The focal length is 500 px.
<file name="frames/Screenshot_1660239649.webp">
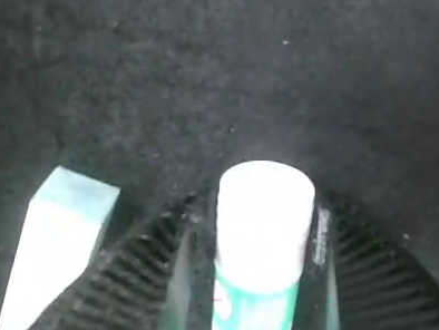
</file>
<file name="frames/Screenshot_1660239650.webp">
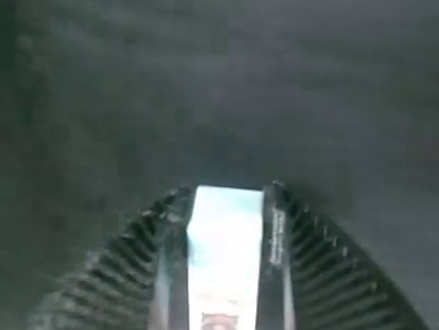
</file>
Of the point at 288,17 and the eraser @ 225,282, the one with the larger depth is the eraser @ 225,282.
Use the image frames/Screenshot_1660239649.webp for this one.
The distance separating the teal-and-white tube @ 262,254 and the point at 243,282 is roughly 1.1 cm.
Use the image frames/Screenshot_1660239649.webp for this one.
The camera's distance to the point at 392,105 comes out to 10.5 cm.
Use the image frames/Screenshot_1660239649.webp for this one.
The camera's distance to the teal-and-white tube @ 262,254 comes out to 12.1 cm.
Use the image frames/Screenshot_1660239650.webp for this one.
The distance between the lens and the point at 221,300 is 13.6 cm.
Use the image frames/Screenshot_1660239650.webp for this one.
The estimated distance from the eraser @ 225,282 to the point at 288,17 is 6.8 cm.
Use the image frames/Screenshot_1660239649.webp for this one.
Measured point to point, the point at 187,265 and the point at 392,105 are 5.7 cm apart.
